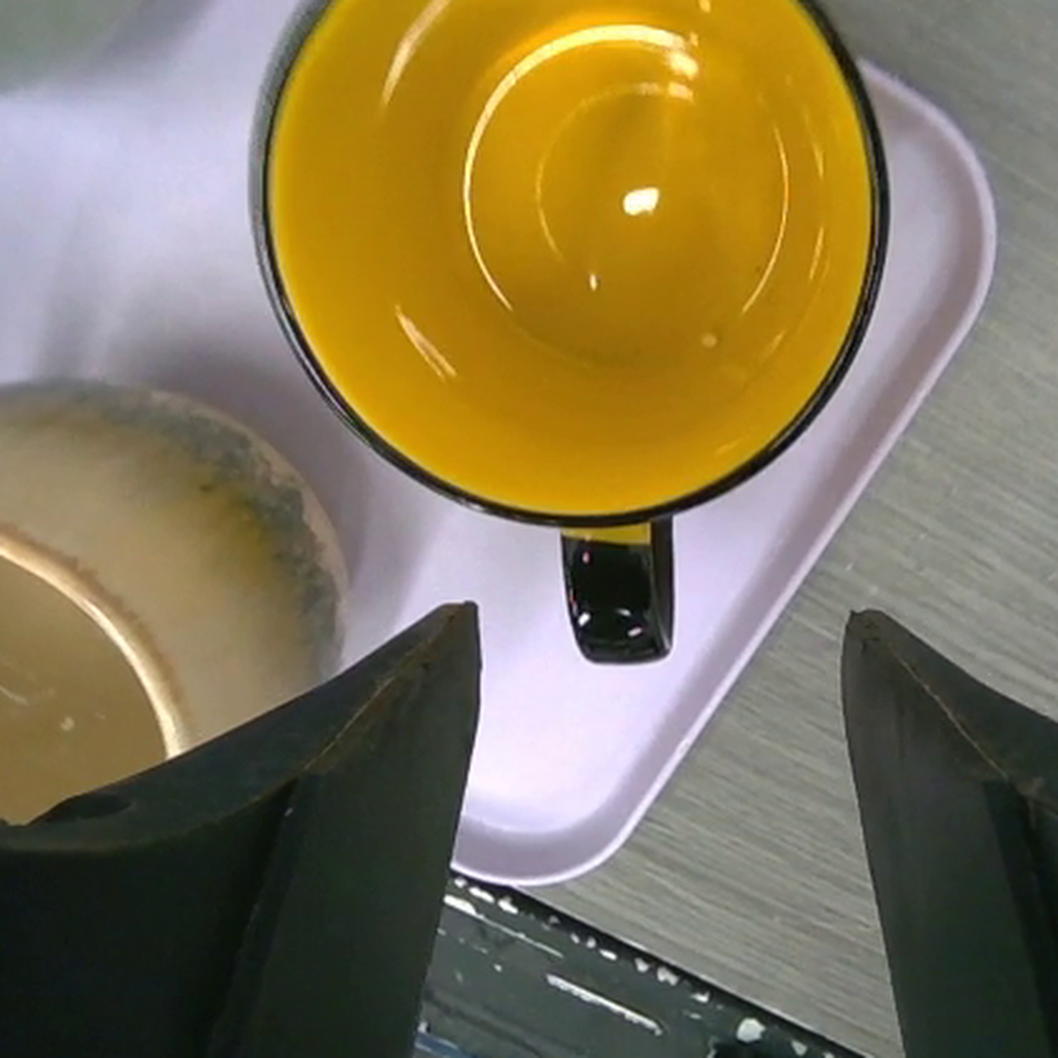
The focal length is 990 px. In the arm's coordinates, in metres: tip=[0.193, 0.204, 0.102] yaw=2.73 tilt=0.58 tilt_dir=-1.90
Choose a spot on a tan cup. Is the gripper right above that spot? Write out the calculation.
Tan cup: at (116, 576)
Where the gripper would land: (663, 587)
Error right in the picture ~ -0.089 m
Error up in the picture ~ 0.002 m
Picture right, in the arm's axes = (cos(yaw), sin(yaw)) = (cos(2.73), sin(2.73)) = (-0.916, 0.400)
Picture up, in the arm's axes = (-sin(yaw), cos(yaw)) = (-0.400, -0.916)
Move = error right * picture right + error up * picture up = -0.089 * (-0.916, 0.400) + 0.002 * (-0.400, -0.916) = (0.081, -0.037) m
Target = tip + move = (0.193, 0.204) + (0.081, -0.037) = (0.274, 0.167) m
Distance to move = sqrt(0.081**2 + (-0.037)**2) = 0.089 m
Lined up (within 0.02 m)? 0.089 >= 0.02, so no
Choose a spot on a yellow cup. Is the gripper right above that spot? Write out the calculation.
Yellow cup: at (571, 176)
Where the gripper would land: (663, 587)
Error right in the picture ~ -0.024 m
Error up in the picture ~ 0.067 m
Picture right, in the arm's axes = (cos(yaw), sin(yaw)) = (cos(2.73), sin(2.73)) = (-0.916, 0.400)
Picture up, in the arm's axes = (-sin(yaw), cos(yaw)) = (-0.400, -0.916)
Move = error right * picture right + error up * picture up = -0.024 * (-0.916, 0.400) + 0.067 * (-0.400, -0.916) = (-0.005, -0.071) m
Target = tip + move = (0.193, 0.204) + (-0.005, -0.071) = (0.188, 0.133) m
Distance to move = sqrt((-0.005)**2 + (-0.071)**2) = 0.071 m
Lined up (within 0.02 m)? 0.071 >= 0.02, so no
